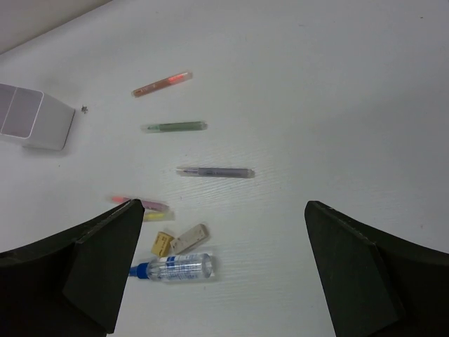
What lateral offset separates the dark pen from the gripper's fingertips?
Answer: 1.0 centimetres left
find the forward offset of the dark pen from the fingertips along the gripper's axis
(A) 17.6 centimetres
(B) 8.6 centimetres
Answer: A
